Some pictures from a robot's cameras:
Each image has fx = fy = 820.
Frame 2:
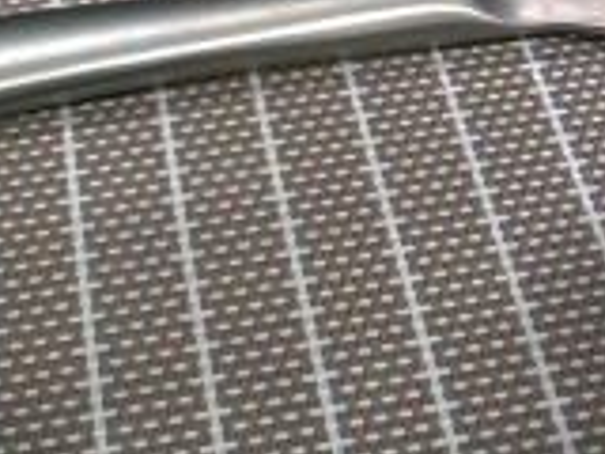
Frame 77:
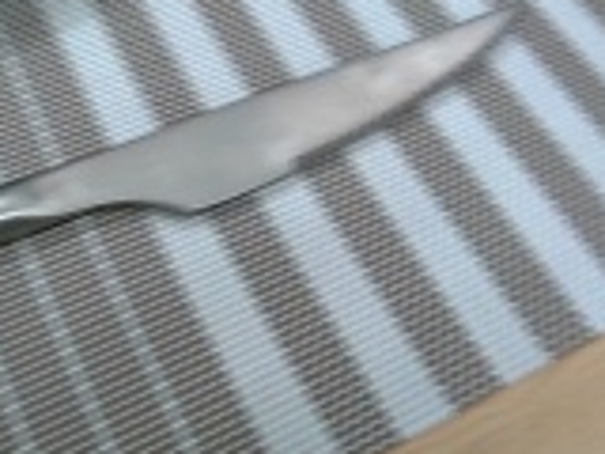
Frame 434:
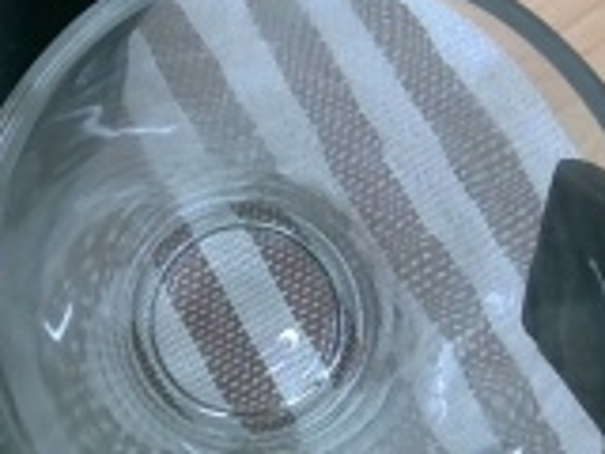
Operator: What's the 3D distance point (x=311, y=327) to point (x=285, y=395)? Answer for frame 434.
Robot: roughly 1.5 centimeters
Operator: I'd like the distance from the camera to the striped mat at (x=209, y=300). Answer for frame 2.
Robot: I'd estimate 9.9 centimeters.
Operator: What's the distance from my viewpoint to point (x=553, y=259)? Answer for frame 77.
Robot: It's roughly 17.5 centimeters from the lens.
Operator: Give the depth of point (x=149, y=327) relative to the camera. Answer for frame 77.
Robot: It's roughly 15.5 centimeters from the lens.
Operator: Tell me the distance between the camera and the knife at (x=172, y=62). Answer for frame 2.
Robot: That's 10.6 centimeters.
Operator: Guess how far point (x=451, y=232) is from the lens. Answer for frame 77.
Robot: That's 17.4 centimeters.
